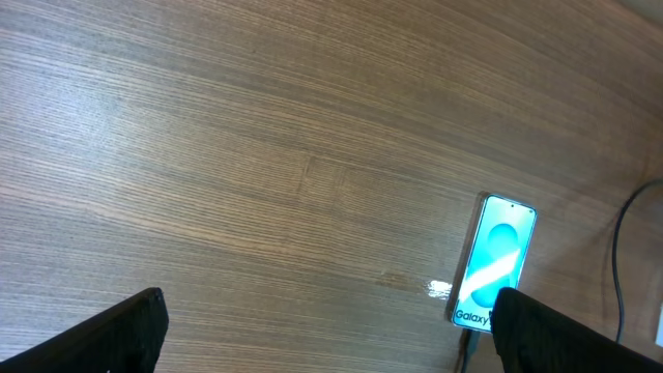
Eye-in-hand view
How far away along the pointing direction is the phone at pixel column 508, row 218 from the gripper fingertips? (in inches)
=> 9.6
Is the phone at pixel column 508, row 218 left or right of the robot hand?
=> right
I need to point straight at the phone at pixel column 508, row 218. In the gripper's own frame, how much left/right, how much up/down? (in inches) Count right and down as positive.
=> [7.6, 4.7]
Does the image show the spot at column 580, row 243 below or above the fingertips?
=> above
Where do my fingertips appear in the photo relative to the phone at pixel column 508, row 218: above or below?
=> below
